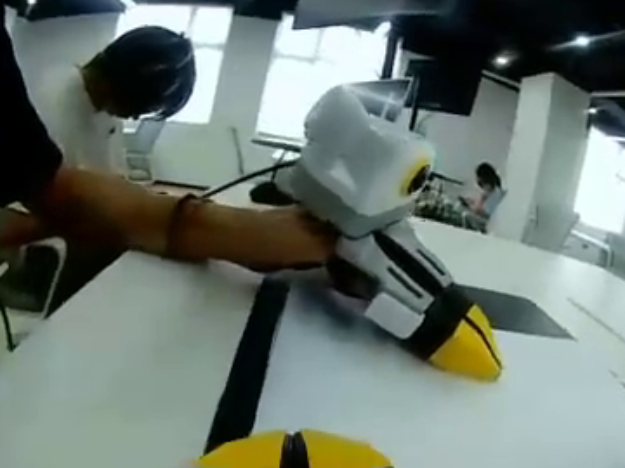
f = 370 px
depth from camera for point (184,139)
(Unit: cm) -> The camera is 443.2 cm from point (184,139).
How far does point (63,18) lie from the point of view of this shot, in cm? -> Depth: 379.7 cm.
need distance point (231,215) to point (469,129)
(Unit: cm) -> They're about 499.1 cm apart.
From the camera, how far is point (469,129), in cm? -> About 453.2 cm.
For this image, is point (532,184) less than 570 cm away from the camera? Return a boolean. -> True
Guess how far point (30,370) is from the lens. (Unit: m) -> It's roughly 0.126 m from the lens.
